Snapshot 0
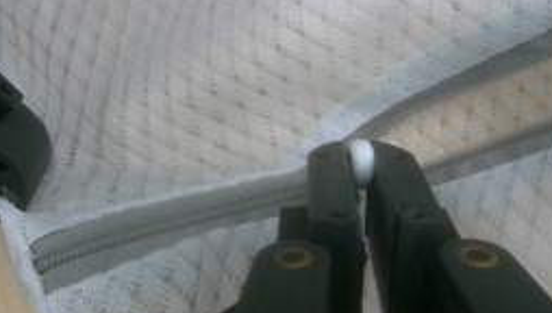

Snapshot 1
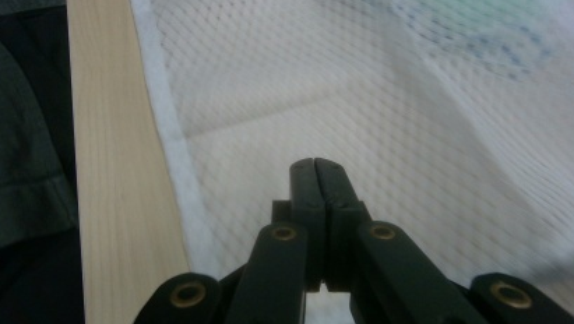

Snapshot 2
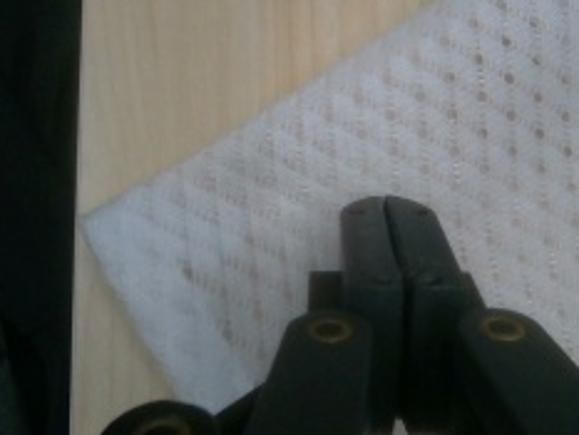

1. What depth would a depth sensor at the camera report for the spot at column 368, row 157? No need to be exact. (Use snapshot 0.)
~9 cm
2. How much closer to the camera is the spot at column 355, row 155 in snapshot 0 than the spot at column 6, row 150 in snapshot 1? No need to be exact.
12 cm
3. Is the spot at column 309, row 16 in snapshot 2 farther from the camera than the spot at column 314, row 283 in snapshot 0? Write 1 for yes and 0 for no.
1
